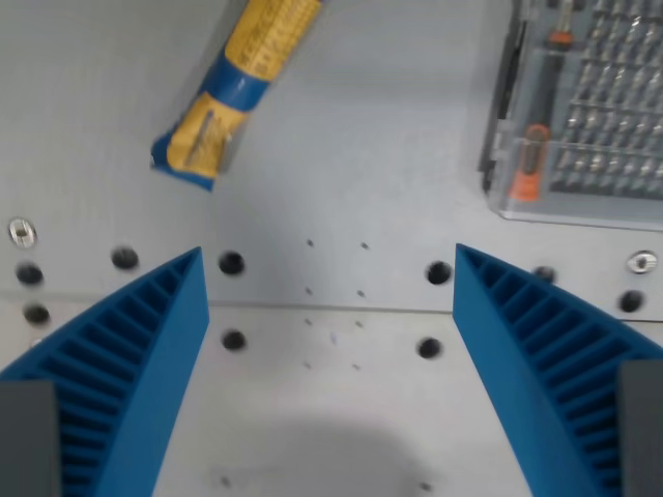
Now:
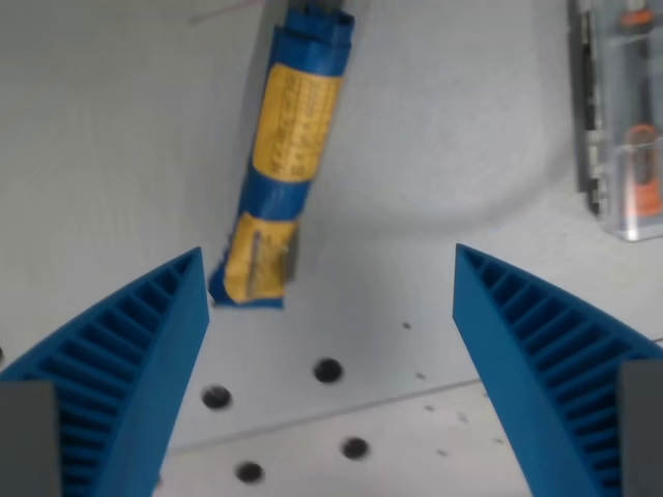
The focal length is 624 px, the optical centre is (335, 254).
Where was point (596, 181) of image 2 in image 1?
[493, 163]
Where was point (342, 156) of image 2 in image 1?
[300, 76]
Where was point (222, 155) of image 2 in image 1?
[198, 40]
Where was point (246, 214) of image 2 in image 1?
[205, 93]
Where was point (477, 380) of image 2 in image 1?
[353, 308]
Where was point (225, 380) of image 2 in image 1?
[137, 243]
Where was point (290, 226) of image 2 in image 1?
[240, 116]
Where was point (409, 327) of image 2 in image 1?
[311, 245]
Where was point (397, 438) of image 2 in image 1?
[273, 341]
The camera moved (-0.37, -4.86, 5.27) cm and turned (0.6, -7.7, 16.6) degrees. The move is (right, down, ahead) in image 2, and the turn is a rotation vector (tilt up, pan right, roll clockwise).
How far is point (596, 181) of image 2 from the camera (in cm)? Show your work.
In image 1: (493, 163)
Lens distortion: small
Corrected for the turn = (493, 163) rotated by (-0.6, 7.7, -16.6) degrees = (551, 111)
Parallax in y = 111 - 181 = -70 px
Pixels from centre = 111 - 254 = -143 px
Depth = (focal length * move down - pixels from centre * move ahead) / parallax = (624 * (-4.86) - (-143) * 5.27) / (-70) = (-3032.64 - (-753.61)) / (-70) = -2279.03 / (-70) = 32.6 cm
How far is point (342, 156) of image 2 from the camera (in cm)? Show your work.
In image 1: (300, 76)
Lens distortion: small
Corrected for the turn = (300, 76) rotated by (-0.6, 7.7, -16.6) degrees = (335, 89)
Parallax in y = 89 - 156 = -67 px
Pixels from centre = 89 - 254 = -165 px
Depth = (focal length * move down - pixels from centre * move ahead) / parallax = (624 * (-4.86) - (-165) * 5.27) / (-67) = (-3032.64 - (-869.55)) / (-67) = -2163.09 / (-67) = 32.3 cm
